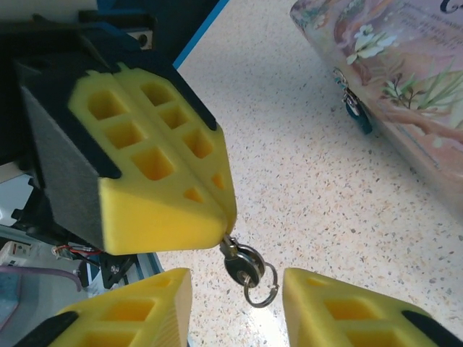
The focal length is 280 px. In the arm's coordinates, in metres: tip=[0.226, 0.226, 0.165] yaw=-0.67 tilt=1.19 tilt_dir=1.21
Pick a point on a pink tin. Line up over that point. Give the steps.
Pink tin: pixel (405, 72)
Spot straight below the gripper: (248, 285)
Offset right in the picture ≈ 0.078 m
Offset up in the picture ≈ 0.124 m
Picture right, in the arm's axes = (cos(yaw), sin(yaw)) = (cos(-0.67), sin(-0.67)) = (0.784, -0.621)
Picture up, in the arm's axes = (-sin(yaw), cos(yaw)) = (0.621, 0.784)
Move = offset right * picture right + offset up * picture up = 0.078 * (0.784, -0.621) + 0.124 * (0.621, 0.784) = (0.138, 0.049) m
New position = tip + move = (0.226, 0.226) + (0.138, 0.049) = (0.364, 0.275) m
Length of the move = sqrt(0.138^2 + 0.049^2) = 0.146 m
Lined up before the move (within 0.02 m)? 0.146 >= 0.02, so no
